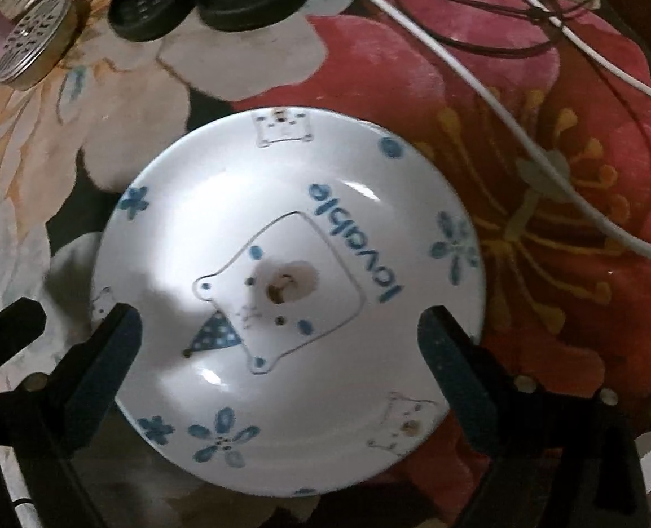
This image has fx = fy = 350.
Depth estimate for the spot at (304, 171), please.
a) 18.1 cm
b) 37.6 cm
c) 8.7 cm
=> a
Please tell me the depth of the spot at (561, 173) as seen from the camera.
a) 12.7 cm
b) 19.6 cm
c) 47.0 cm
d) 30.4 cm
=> b
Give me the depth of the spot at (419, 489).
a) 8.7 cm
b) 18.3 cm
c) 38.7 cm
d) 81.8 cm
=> b
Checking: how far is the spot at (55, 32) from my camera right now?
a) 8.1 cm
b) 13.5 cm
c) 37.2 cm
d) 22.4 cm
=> d
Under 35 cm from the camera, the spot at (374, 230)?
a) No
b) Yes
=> b
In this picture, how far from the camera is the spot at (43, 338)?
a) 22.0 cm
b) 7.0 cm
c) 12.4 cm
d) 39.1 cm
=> a
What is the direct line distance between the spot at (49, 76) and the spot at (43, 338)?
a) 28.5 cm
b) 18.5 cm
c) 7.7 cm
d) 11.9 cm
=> a
